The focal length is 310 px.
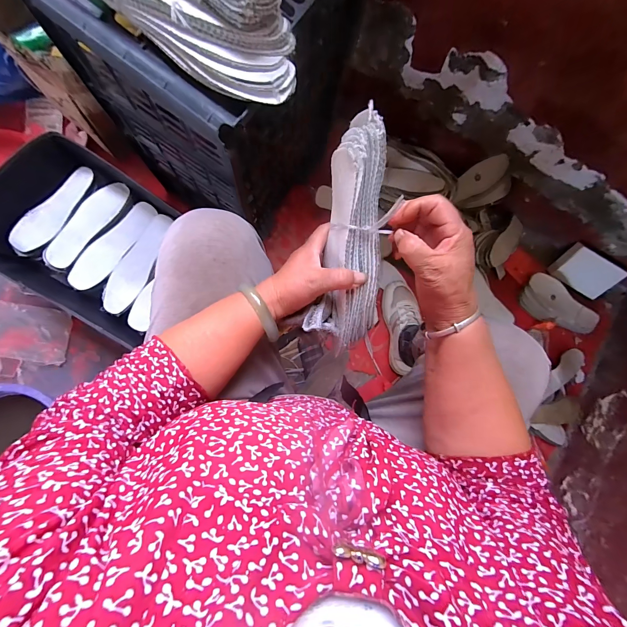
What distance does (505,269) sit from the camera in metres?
0.903

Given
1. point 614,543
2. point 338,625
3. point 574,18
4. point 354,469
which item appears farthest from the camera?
point 614,543

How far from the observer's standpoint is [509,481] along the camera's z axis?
29.1cm

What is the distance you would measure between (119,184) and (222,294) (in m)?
0.514

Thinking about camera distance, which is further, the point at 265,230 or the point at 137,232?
the point at 265,230

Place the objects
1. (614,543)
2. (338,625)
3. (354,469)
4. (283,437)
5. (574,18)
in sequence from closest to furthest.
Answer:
(338,625), (354,469), (283,437), (574,18), (614,543)

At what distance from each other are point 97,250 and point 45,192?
0.168 meters

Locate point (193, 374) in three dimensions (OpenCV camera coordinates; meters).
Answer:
(-0.117, 0.059, 0.299)

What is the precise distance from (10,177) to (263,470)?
0.780 meters

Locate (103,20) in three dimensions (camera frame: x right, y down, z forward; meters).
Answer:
(-0.237, -0.329, 0.345)

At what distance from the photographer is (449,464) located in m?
0.313

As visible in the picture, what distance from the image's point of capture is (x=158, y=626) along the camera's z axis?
0.134 m

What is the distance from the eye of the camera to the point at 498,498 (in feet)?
0.915

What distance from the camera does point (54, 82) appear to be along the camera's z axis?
1.895 feet

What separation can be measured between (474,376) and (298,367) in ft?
1.750

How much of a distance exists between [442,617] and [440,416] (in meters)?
0.195

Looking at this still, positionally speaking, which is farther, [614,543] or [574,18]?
[614,543]

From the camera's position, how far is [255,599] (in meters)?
0.145

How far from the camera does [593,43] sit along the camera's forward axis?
48.4 centimetres

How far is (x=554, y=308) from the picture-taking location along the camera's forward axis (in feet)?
2.903

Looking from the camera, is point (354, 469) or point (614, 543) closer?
point (354, 469)

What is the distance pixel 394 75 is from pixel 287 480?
82.6cm

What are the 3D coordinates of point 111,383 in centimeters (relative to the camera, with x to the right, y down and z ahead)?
(-18.3, 6.3, 27.7)
